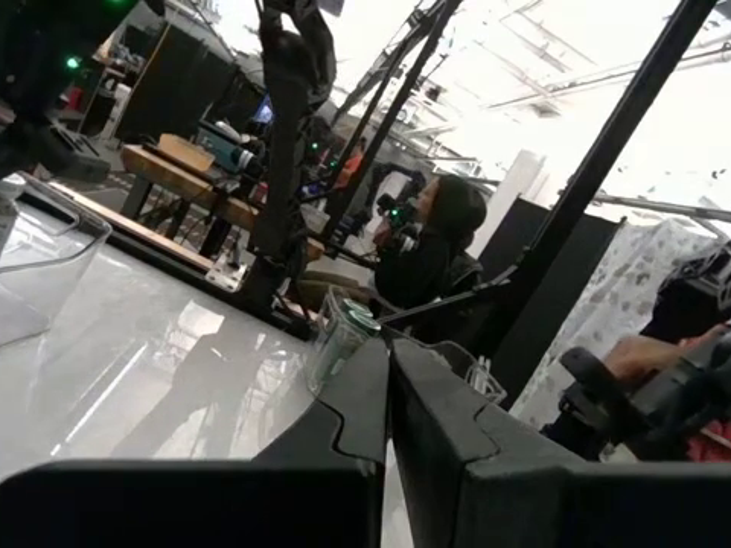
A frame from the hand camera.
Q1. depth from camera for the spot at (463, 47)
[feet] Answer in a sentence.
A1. The camera is 15.0 ft from the spot at (463, 47).

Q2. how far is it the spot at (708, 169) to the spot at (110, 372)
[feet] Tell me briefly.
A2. About 14.8 ft apart.

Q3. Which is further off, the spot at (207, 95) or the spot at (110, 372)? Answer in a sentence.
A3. The spot at (207, 95) lies farther out.

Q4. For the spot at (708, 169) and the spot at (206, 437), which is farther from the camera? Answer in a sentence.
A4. The more distant is the spot at (708, 169).

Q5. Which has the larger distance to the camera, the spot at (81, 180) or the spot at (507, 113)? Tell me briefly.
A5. The spot at (507, 113).

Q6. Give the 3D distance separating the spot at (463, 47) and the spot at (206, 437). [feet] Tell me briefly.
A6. 15.8 ft

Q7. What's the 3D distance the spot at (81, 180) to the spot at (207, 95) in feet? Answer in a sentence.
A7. I'd say 10.4 ft.

